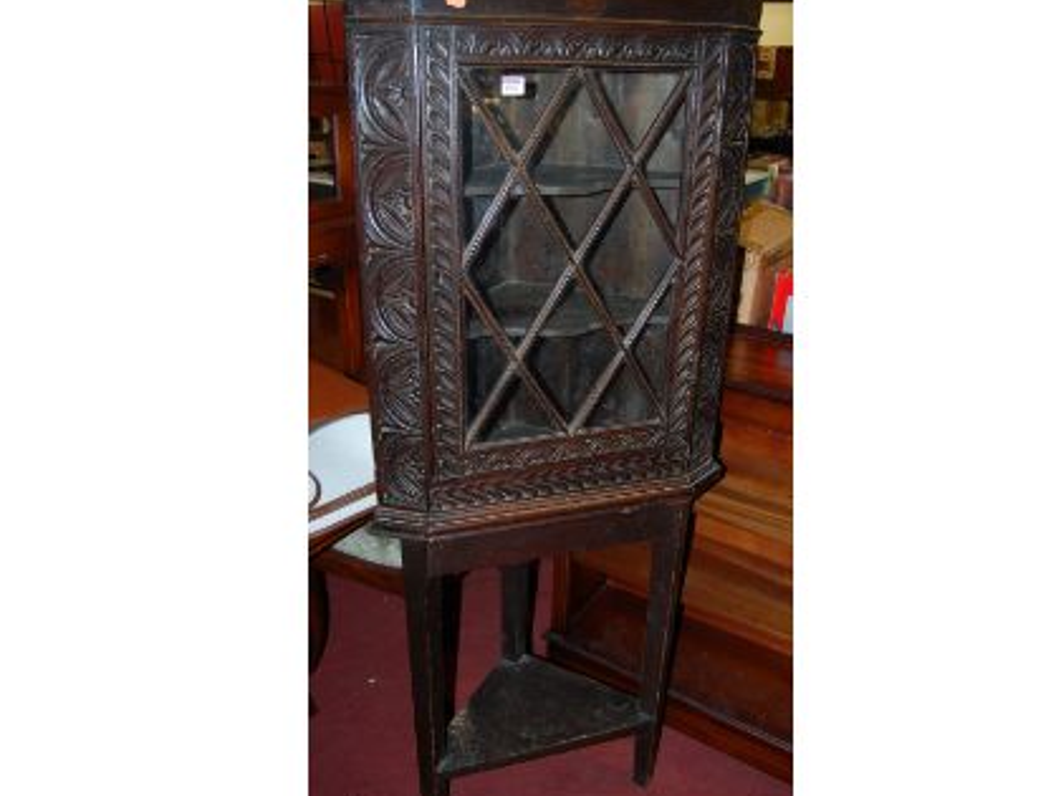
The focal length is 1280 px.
I want the one farther from the camera, the spot at pixel (x=413, y=79) or the spot at pixel (x=617, y=468). Answer in a sentence.
Given the spot at pixel (x=413, y=79) and the spot at pixel (x=617, y=468), the farther one from the lens is the spot at pixel (x=617, y=468).
The spot at pixel (x=731, y=658) vs the tapered square leg at (x=430, y=673): is the first one farther from the camera?
yes
What's the distance from my viewpoint to the interior shelf at (x=562, y=180), in metres? Answer in a sentence.
The z-distance from the camera to the interior shelf at (x=562, y=180) is 2.5 m.
Estimate depth: the spot at pixel (x=675, y=463). [metres] Answer in a sentence.
The camera sees the spot at pixel (x=675, y=463) at a depth of 2.8 m.
Straight-line distance, the spot at pixel (x=675, y=463) to the tapered square leg at (x=430, y=673), in metres? Answer in a sentence.
distance from the spot at pixel (x=675, y=463) to the tapered square leg at (x=430, y=673) is roughly 0.7 m
